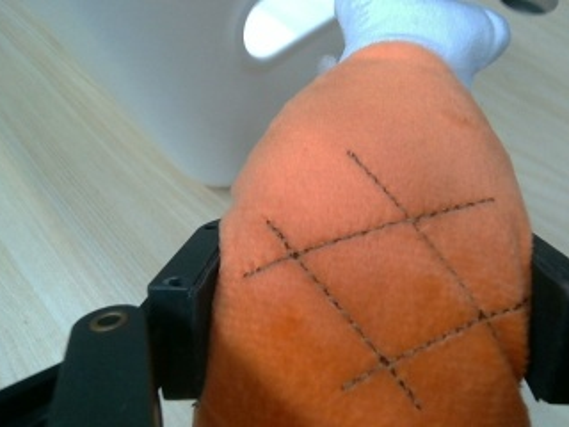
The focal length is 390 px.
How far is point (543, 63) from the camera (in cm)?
28.4
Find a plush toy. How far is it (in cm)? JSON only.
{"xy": [370, 317], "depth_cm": 6.6}
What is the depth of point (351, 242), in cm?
6.9
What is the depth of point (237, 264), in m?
0.072
